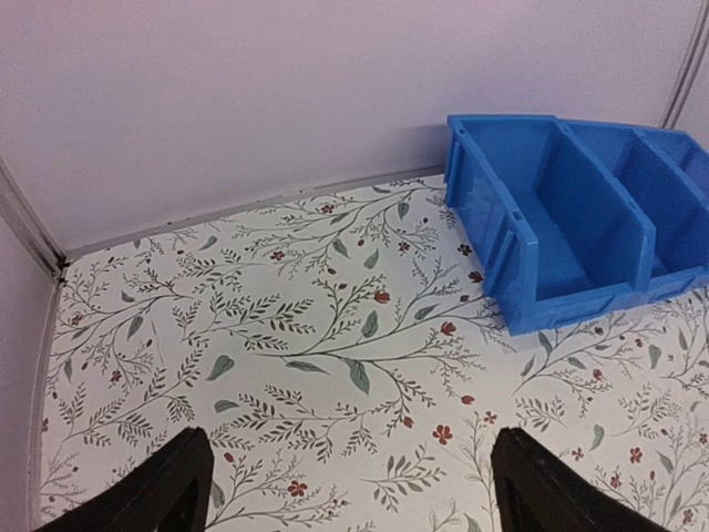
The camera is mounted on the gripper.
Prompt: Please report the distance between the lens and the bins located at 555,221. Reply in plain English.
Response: It's about 17.2 in away.

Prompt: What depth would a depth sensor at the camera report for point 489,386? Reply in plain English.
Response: Estimated at 12.4 in.

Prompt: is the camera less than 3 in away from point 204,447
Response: No

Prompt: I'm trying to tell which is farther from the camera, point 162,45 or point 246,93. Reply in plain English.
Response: I think point 246,93.

